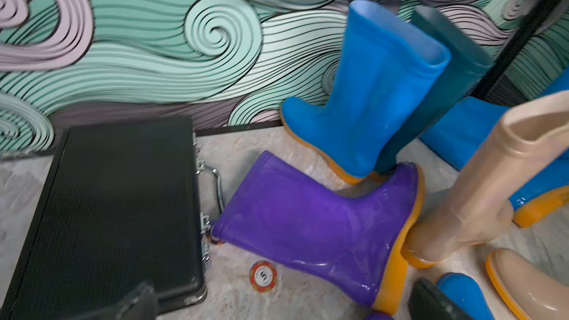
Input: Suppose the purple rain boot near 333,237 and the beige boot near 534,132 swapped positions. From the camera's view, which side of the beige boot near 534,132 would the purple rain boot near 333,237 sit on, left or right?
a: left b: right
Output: b: right
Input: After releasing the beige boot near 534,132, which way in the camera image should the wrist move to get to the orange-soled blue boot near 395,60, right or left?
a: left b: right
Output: a: left
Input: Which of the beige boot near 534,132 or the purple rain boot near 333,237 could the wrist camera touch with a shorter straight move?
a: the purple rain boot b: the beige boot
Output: b: the beige boot
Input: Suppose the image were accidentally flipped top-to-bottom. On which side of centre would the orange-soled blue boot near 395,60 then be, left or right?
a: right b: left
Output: a: right
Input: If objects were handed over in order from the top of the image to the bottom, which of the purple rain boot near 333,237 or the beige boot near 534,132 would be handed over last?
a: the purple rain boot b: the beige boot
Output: a: the purple rain boot
